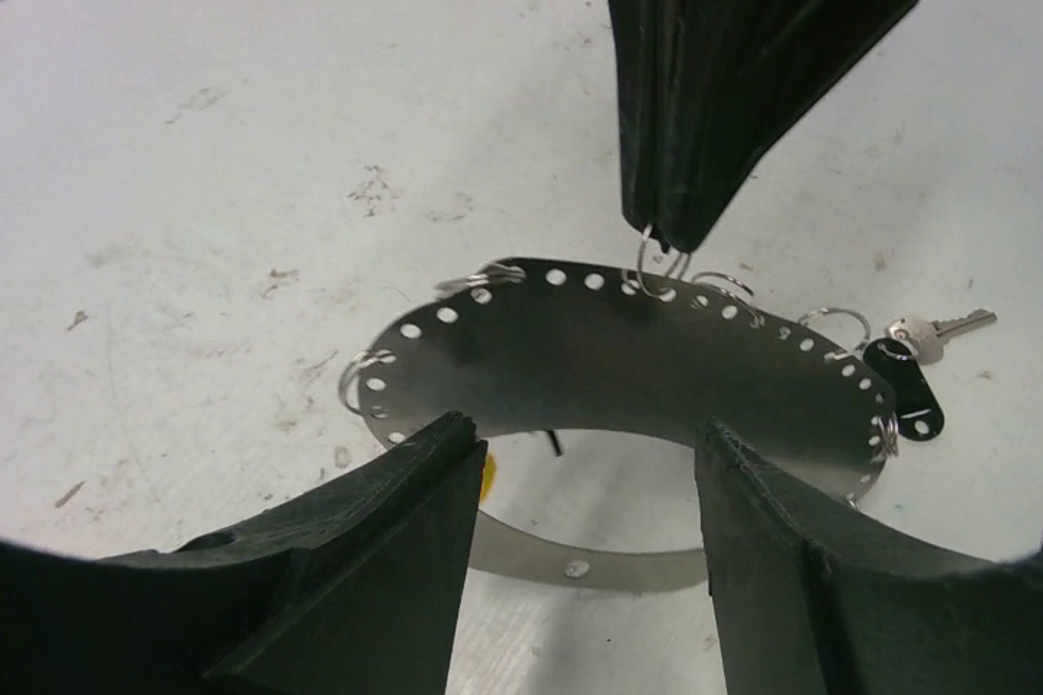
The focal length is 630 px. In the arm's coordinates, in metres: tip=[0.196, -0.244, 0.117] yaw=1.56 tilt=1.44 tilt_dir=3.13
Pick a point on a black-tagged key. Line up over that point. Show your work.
Black-tagged key: pixel (887, 354)
Spot straight below the gripper: (594, 546)
Offset right in the image ≈ 0.128 m
Offset up in the image ≈ 0.082 m
Image right, in the arm's axes = (cos(yaw), sin(yaw)) = (cos(1.56), sin(1.56)) = (0.011, 1.000)
Image up, in the arm's axes = (-sin(yaw), cos(yaw)) = (-1.000, 0.011)
Move = offset right × image right + offset up × image up = 0.128 × (0.011, 1.000) + 0.082 × (-1.000, 0.011) = (-0.081, 0.129) m
Goal = tip + move = (0.196, -0.244) + (-0.081, 0.129) = (0.115, -0.115) m
Length of the move = √((-0.081)² + 0.129²) = 0.152 m
Lined up before moving (within 0.02 m)? 0.152 ≥ 0.02, so no
